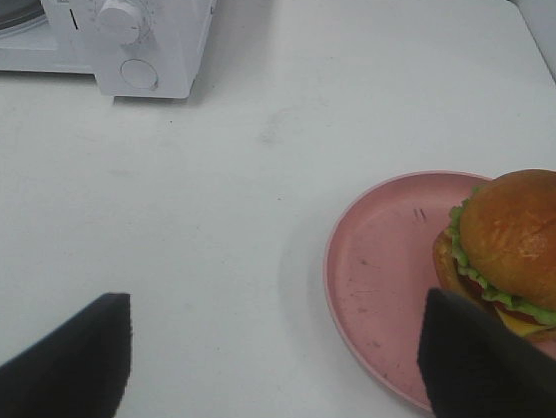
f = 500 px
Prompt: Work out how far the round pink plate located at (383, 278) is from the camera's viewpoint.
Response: ~40.3 cm

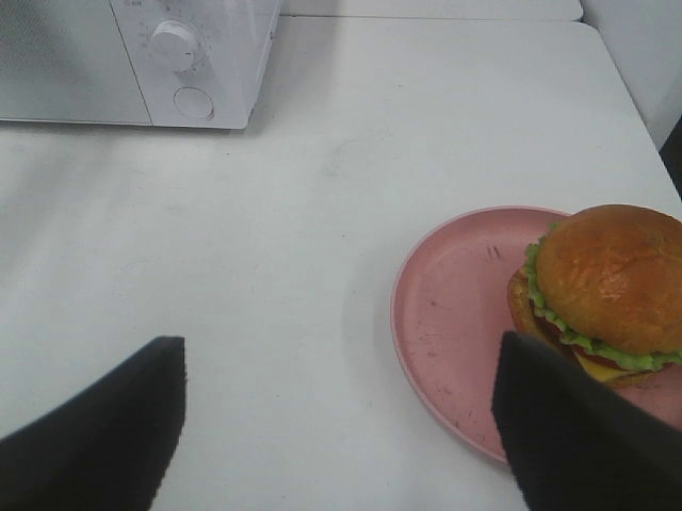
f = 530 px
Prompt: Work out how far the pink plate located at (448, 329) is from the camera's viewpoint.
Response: ~39.7 cm

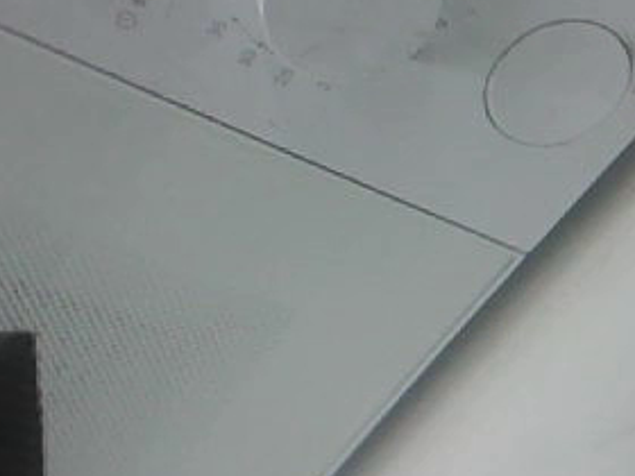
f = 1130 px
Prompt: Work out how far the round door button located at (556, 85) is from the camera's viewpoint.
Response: ~25.9 cm

